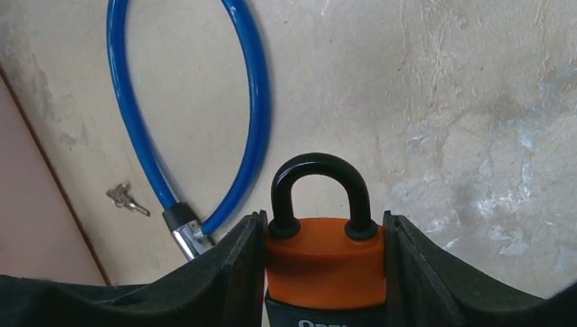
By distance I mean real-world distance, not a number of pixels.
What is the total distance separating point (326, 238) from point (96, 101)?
0.359 m

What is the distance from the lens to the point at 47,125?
1.682 feet

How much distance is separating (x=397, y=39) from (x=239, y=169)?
16.5 cm

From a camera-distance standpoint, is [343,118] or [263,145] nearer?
[343,118]

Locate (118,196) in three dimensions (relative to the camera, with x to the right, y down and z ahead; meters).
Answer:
(-0.177, 0.034, 0.458)

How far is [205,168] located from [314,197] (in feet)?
0.361

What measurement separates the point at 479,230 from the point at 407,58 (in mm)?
103

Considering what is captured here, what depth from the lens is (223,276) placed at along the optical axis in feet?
0.292

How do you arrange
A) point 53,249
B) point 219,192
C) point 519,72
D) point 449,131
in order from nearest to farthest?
1. point 519,72
2. point 449,131
3. point 219,192
4. point 53,249

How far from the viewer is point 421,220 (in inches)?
9.57

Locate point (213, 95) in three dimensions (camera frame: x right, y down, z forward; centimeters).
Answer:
(-5.6, -5.1, 31.8)

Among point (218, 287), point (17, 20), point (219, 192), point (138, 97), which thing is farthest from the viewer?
point (17, 20)

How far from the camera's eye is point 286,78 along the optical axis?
0.269 m

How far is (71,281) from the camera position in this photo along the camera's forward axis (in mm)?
519

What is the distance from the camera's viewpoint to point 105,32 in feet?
1.233

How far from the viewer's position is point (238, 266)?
0.100 metres

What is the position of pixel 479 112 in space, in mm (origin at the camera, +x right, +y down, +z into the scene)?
(97, -26, 200)

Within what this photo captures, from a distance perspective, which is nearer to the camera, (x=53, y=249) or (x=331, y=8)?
(x=331, y=8)

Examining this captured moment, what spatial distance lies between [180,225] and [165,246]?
8.3 centimetres

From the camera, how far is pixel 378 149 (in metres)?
0.245

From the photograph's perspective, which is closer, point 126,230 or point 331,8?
point 331,8

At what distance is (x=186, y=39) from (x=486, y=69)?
0.217 m

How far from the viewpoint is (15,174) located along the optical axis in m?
0.509
